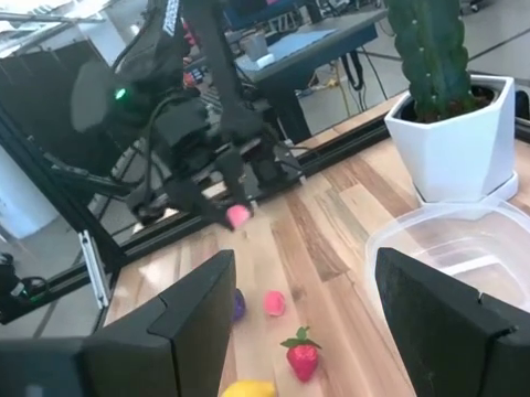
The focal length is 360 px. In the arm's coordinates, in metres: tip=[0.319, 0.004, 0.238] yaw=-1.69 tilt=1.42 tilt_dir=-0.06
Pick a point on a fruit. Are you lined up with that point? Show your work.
Fruit: pixel (239, 216)
Going straight down, the gripper lands: below the image
Offset right in the image ≈ -0.097 m
Offset up in the image ≈ 0.251 m
Image right, in the arm's axes = (cos(yaw), sin(yaw)) = (cos(-1.69), sin(-1.69)) = (-0.119, -0.993)
Image up, in the arm's axes = (-sin(yaw), cos(yaw)) = (0.993, -0.119)
Move = offset right × image right + offset up × image up = -0.097 × (-0.119, -0.993) + 0.251 × (0.993, -0.119) = (0.261, 0.066) m
Goal = tip + move = (0.319, 0.004) + (0.261, 0.066) = (0.580, 0.070) m
Length of the move = √(0.261² + 0.066²) = 0.269 m
Lined up (within 0.02 m)? 0.269 ≥ 0.02, so no
